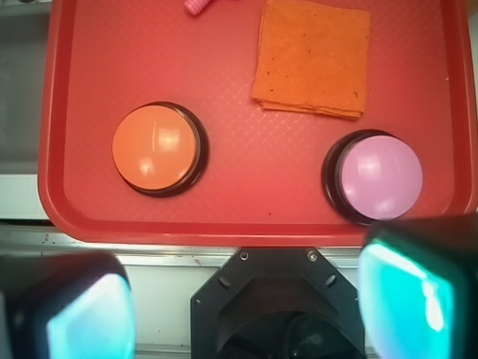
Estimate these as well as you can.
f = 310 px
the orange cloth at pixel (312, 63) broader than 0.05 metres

Yes.

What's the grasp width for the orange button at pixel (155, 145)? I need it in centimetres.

7.4

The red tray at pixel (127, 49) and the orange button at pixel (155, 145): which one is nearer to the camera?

orange button

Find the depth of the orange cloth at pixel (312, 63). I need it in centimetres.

28.3

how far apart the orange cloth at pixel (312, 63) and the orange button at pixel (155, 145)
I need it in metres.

0.158

